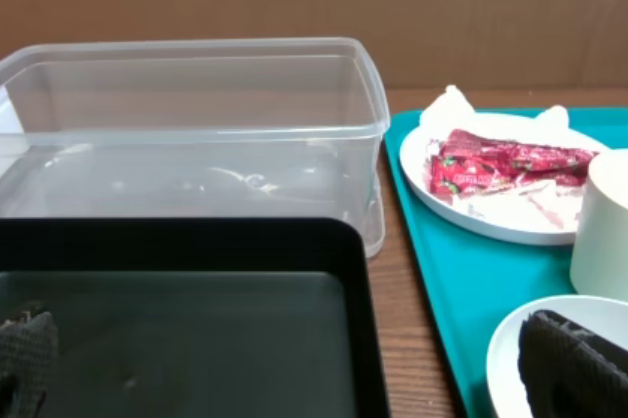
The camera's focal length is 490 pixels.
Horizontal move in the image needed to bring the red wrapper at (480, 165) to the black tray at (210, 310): left.
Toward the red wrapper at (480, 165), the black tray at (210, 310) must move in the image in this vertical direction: up.
